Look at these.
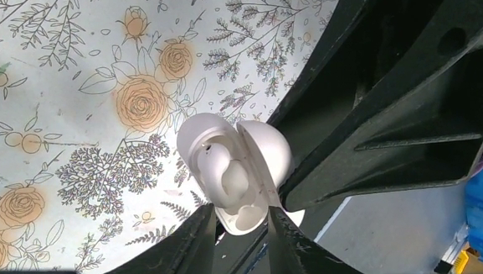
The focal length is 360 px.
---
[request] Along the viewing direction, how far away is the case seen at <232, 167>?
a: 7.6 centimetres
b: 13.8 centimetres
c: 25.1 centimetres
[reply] b
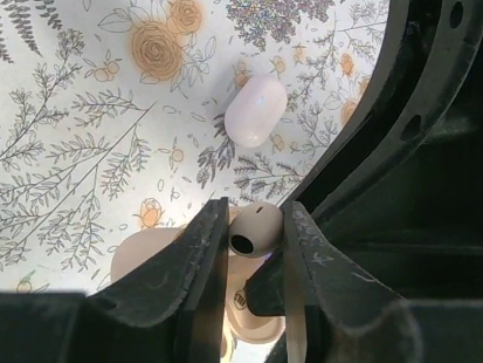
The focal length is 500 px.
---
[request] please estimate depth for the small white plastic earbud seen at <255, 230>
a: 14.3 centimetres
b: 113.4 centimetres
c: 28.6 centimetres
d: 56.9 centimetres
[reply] a
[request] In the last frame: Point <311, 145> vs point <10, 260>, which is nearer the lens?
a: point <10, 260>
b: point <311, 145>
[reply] a
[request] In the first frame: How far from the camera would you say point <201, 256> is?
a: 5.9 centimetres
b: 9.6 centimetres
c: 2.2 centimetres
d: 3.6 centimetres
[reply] b
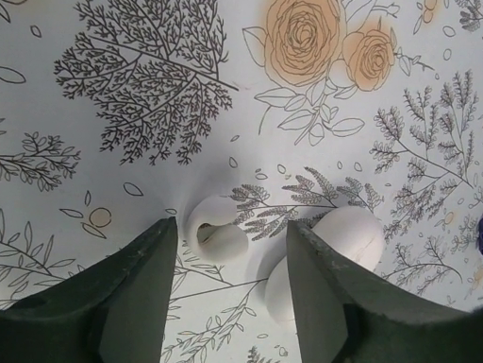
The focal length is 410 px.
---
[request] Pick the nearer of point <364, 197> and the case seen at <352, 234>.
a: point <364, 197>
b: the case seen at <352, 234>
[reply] b
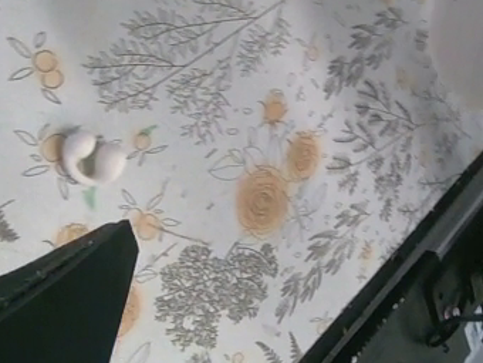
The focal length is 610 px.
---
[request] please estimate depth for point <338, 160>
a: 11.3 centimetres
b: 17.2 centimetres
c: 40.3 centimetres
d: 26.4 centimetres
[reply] c
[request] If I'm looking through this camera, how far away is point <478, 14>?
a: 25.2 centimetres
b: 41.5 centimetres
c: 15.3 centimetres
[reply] c
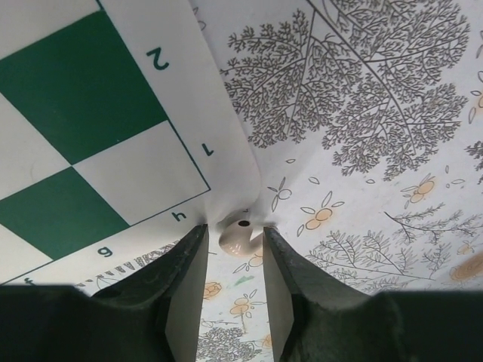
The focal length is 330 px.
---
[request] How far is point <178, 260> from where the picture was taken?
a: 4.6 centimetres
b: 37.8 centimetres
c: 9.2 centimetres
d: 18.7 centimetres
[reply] c
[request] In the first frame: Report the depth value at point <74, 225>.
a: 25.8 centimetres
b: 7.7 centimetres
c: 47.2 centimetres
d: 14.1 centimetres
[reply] a
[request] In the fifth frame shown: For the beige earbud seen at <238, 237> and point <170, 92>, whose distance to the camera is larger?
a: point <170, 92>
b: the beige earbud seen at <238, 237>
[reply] b
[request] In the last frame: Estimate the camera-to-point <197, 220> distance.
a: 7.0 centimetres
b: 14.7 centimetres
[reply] b
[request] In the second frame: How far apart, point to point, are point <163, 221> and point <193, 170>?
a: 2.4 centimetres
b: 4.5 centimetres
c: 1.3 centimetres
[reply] b
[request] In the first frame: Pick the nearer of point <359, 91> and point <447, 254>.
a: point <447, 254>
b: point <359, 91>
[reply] b
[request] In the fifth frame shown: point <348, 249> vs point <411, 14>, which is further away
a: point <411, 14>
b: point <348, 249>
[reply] b
